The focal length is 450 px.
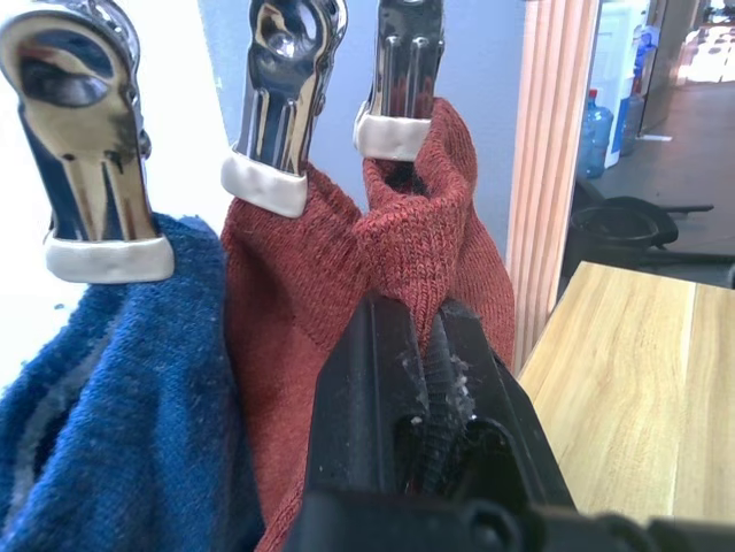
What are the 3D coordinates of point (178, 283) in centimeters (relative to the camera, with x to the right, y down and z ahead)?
(-3.8, 0.2, 9.2)

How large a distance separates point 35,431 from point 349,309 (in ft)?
0.217

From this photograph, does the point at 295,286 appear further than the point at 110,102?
Yes

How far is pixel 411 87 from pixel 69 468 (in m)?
0.104

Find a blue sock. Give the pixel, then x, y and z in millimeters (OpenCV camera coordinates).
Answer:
(116,378), at (-44, 18, 80)

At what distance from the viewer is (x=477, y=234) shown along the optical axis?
11.3 cm

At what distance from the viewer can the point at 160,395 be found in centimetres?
8.4

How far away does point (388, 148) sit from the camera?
10.8 cm

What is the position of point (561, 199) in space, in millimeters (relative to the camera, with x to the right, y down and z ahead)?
(172, -66, 394)

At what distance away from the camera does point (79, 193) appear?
0.261 ft

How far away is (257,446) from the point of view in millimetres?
111

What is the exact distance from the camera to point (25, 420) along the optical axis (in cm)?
8.6

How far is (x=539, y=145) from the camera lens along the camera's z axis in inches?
14.92

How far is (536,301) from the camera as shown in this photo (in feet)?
1.512

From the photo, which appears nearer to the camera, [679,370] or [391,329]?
[391,329]

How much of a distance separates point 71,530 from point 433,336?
6.7cm

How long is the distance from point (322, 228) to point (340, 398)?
4.4cm
